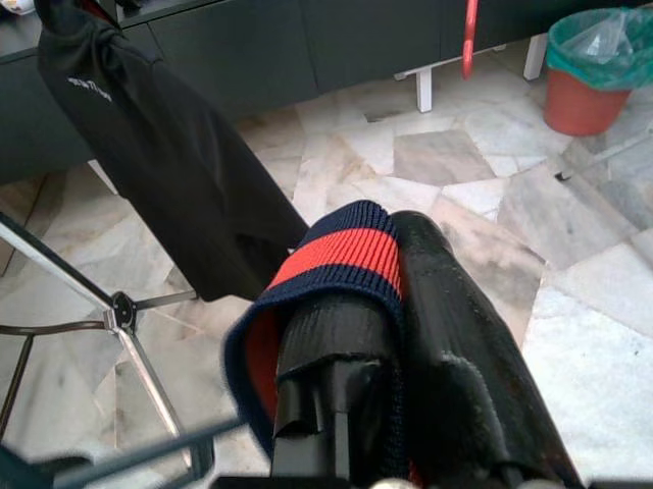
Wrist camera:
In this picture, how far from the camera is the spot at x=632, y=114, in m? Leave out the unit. 1.237
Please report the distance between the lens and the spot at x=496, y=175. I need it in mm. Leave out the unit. 1185
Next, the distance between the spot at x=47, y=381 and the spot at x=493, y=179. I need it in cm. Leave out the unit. 129.1
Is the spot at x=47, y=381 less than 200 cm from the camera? yes
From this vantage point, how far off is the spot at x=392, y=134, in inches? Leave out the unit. 54.4
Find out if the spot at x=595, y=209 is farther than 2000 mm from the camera no
